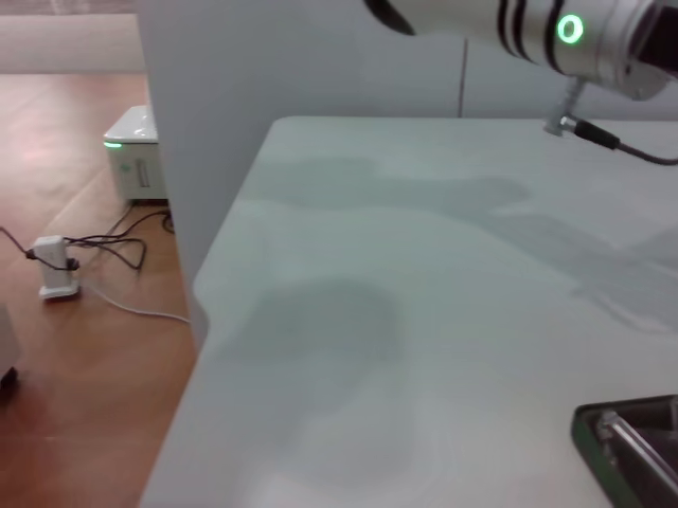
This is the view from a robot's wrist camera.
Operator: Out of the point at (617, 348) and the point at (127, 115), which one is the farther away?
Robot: The point at (127, 115) sits farther back.
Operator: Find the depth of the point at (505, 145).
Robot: The camera is 69.2 centimetres from the point at (505, 145).
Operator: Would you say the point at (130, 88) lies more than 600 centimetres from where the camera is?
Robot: no
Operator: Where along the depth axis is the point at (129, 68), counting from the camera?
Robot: 362.0 centimetres from the camera.
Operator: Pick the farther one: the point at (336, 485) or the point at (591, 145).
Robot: My answer is the point at (591, 145).
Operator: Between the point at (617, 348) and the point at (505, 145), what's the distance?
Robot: They're about 34.6 centimetres apart.
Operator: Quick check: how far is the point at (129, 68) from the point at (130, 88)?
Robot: About 29.1 centimetres, straight-line.
